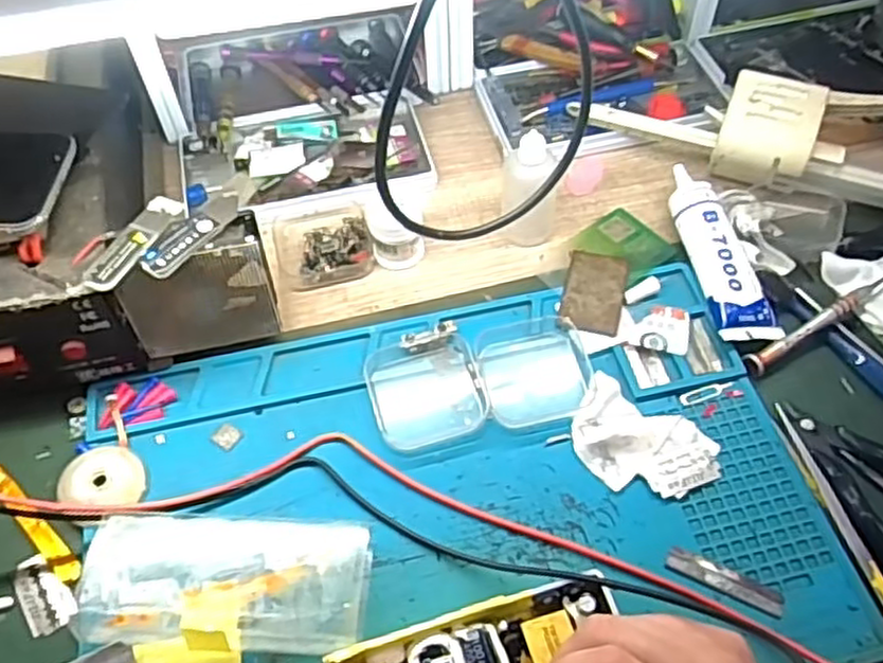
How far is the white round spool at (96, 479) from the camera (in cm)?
41.7
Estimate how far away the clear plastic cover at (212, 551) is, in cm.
37.2
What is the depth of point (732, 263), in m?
0.477
